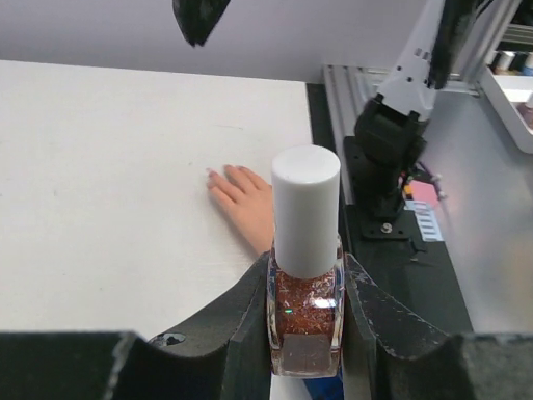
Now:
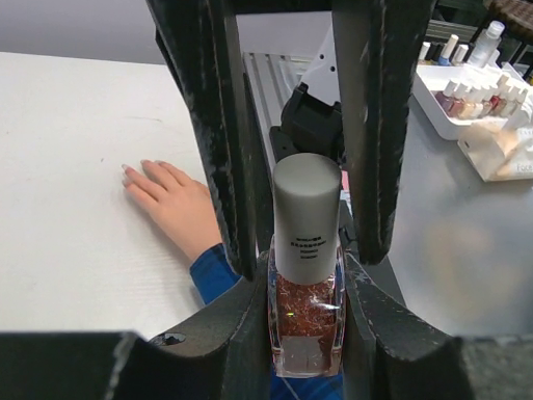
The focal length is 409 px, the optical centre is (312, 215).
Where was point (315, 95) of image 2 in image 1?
[391, 105]
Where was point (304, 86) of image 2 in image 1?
[380, 97]
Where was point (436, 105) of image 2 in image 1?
[517, 117]
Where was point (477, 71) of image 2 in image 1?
out of view
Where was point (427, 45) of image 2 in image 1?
[510, 54]
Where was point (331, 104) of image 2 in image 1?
[407, 114]
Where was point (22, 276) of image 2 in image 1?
[120, 262]
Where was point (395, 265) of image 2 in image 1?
[461, 278]
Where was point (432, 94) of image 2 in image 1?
[513, 105]
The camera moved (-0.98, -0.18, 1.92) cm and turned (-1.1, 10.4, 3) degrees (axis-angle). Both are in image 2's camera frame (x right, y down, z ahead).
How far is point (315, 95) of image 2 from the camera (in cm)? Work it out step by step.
Same point in image 1: (391, 105)
Lens distortion: small
With the camera's turn undone = (391, 105) rotated by (1.1, -10.4, -3) degrees = (310, 96)
Disparity in x = 310 − 315 = -5 px, too small to triangulate
Depth by eye ≈ 45.7 cm
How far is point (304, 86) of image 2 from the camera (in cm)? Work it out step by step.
Same point in image 1: (380, 97)
Lens distortion: small
With the camera's turn undone = (380, 97) rotated by (1.1, -10.4, -3) degrees = (299, 88)
Disparity in x = 299 − 304 = -5 px, too small to triangulate
Depth by eye ≈ 46.1 cm
